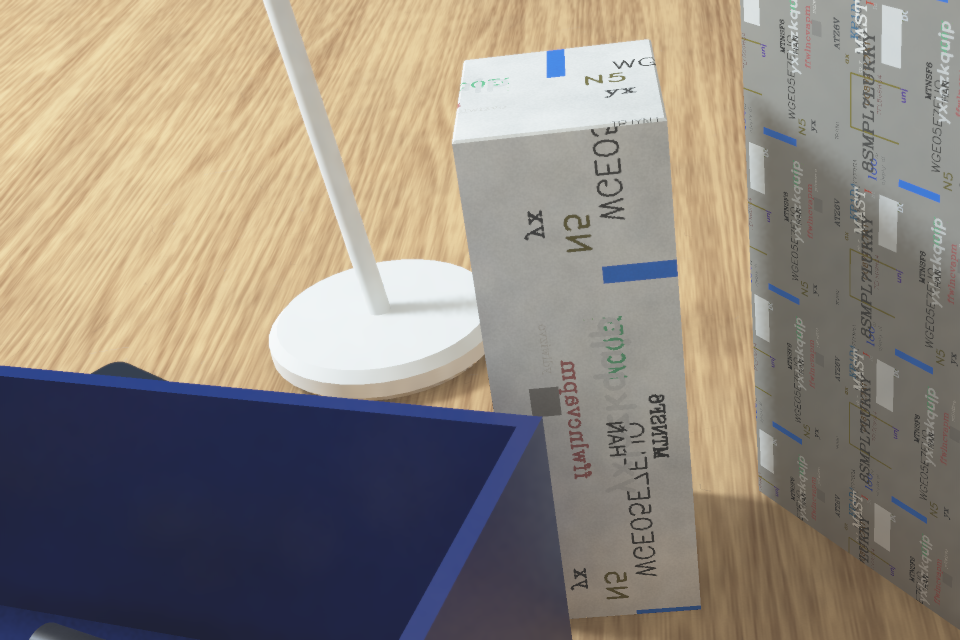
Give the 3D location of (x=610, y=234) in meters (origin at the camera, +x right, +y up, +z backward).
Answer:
(0.041, 0.027, -0.428)

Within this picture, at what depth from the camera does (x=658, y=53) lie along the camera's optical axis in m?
1.019

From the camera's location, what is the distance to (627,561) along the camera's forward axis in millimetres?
495

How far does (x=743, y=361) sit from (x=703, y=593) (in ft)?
0.530

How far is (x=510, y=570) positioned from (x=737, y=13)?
2.521 feet

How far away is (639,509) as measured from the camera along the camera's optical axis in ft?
1.585

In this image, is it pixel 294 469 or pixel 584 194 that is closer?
pixel 584 194

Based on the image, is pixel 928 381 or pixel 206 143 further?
pixel 206 143

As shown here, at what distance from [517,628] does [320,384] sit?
272mm

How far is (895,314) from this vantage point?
1.468 feet

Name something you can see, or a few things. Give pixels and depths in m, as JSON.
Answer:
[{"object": "box", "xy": [586, 307], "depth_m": 0.442}]

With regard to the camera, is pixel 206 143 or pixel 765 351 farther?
pixel 206 143

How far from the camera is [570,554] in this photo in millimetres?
495

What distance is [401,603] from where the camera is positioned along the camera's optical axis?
1.556ft

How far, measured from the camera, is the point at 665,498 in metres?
0.480

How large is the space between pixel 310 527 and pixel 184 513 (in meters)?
0.051

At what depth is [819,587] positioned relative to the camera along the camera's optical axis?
50.8 cm

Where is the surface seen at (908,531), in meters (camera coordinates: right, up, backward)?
(0.152, -0.075, -0.484)
